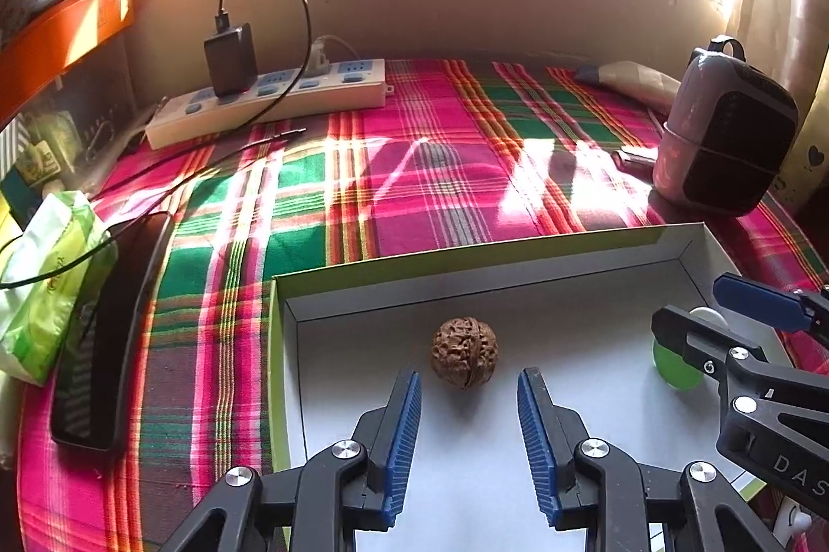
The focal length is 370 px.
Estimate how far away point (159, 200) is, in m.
0.20
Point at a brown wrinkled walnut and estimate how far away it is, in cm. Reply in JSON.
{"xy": [463, 342], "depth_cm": 14.0}
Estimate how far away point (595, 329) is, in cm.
17.8
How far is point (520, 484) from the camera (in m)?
0.13
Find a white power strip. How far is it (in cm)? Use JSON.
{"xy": [351, 84], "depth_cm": 27.1}
